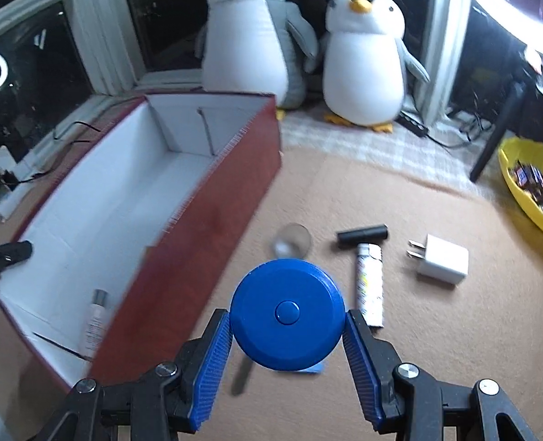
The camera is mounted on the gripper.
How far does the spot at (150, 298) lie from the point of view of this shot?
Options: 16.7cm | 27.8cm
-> 16.7cm
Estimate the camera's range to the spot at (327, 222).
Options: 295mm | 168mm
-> 295mm
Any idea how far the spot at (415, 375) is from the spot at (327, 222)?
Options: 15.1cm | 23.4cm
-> 23.4cm
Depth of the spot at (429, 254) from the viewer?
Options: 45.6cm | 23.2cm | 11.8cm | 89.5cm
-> 23.2cm
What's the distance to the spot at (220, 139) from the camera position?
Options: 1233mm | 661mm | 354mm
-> 354mm
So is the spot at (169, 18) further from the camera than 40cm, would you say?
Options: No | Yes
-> Yes
